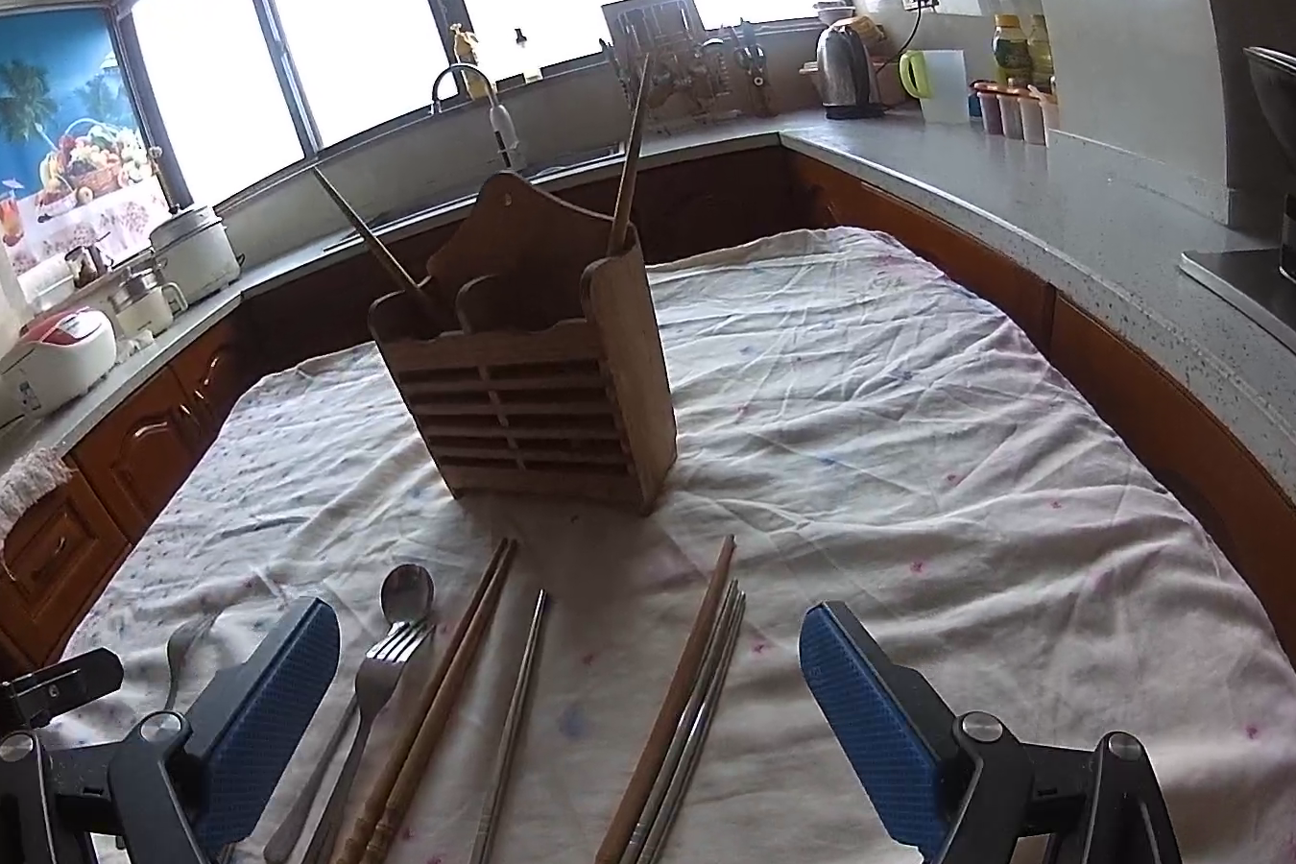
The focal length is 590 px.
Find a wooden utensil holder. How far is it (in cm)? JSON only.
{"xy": [565, 407], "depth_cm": 30.2}
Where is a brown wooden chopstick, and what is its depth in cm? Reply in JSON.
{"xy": [421, 750], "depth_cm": 22.5}
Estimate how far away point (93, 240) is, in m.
1.51
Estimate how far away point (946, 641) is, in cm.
19.4
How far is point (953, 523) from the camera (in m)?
0.24
